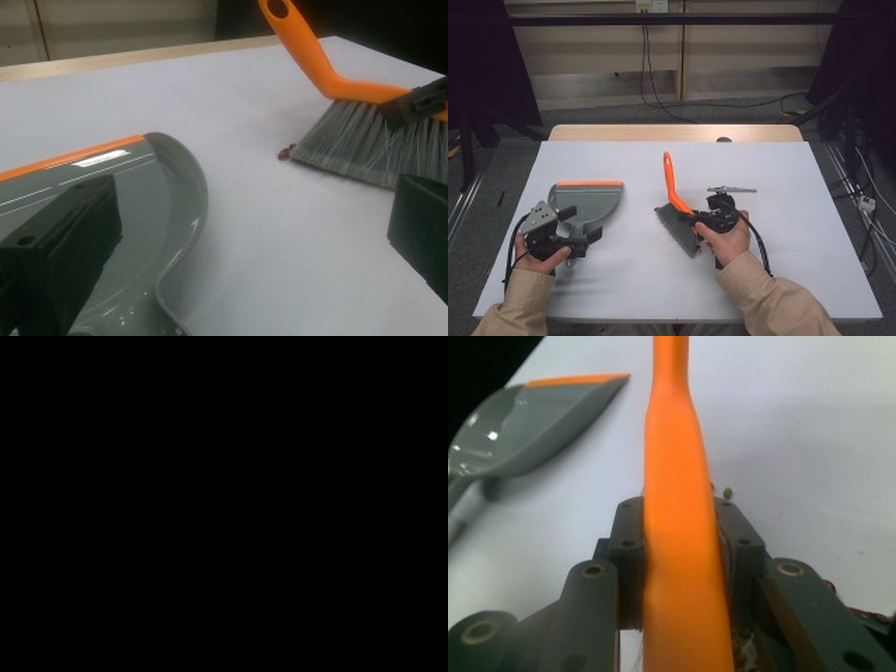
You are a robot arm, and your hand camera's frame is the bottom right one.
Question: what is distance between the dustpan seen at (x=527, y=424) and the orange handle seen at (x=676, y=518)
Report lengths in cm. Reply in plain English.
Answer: The dustpan seen at (x=527, y=424) and the orange handle seen at (x=676, y=518) are 28.5 cm apart.

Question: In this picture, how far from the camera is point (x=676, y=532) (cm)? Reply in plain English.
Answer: Relative to the camera, point (x=676, y=532) sits at a depth of 8.4 cm.

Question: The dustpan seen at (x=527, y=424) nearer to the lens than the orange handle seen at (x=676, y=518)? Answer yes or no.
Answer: no

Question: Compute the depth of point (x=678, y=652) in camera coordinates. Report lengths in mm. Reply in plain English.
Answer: The depth of point (x=678, y=652) is 67 mm.

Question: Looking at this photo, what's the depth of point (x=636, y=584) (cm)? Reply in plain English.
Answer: Measured from the camera, point (x=636, y=584) is 7.6 cm away.

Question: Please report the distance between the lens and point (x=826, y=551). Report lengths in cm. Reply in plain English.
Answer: The distance from the camera to point (x=826, y=551) is 12.7 cm.

